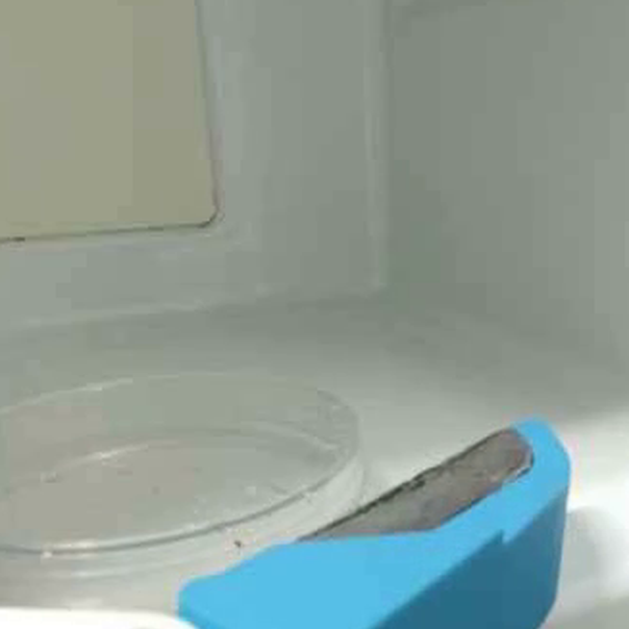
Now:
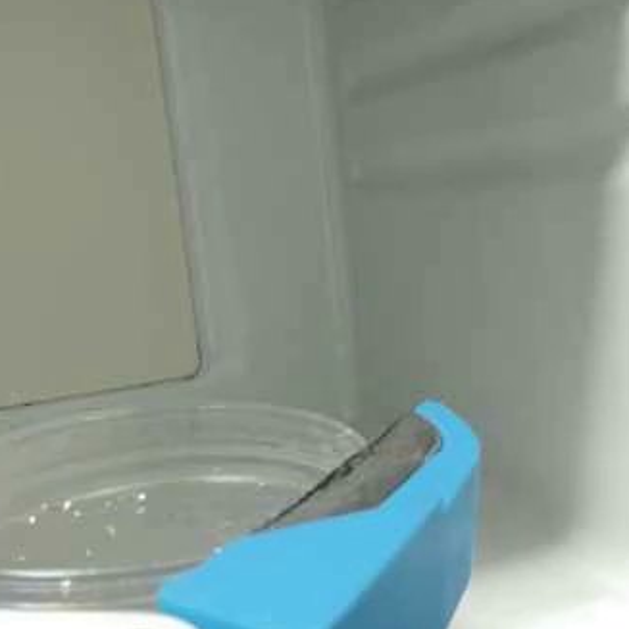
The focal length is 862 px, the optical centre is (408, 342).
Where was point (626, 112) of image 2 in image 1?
out of view
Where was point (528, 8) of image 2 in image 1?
out of view
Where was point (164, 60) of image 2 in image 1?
out of view
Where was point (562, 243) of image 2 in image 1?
out of view
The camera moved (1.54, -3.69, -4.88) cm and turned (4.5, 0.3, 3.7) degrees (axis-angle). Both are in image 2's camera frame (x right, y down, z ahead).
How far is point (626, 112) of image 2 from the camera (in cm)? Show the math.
In image 1: out of view, so can't triangulate
Estimated depth ≈ 26.0 cm
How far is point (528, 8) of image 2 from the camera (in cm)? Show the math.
In image 1: out of view, so can't triangulate
Estimated depth ≈ 29.6 cm
